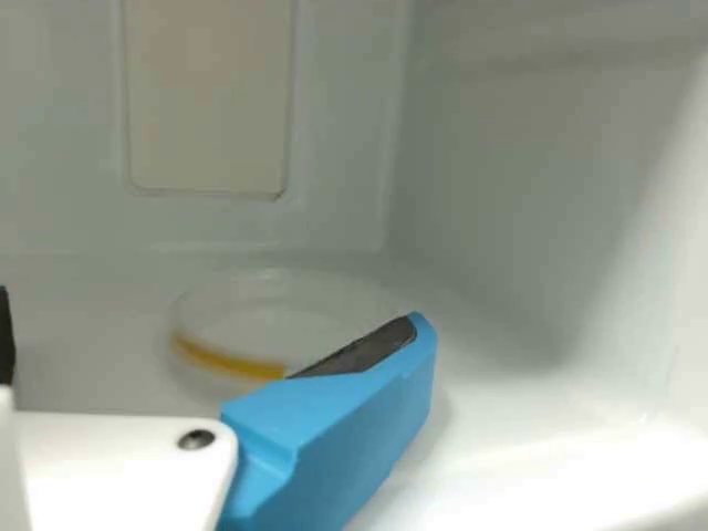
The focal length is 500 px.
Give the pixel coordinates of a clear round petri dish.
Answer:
(226, 358)

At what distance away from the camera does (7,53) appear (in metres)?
0.239

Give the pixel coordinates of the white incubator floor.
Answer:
(498, 409)

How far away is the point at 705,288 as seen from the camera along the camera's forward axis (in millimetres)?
151

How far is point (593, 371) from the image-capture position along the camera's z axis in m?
0.184

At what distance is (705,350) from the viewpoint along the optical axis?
15.1cm
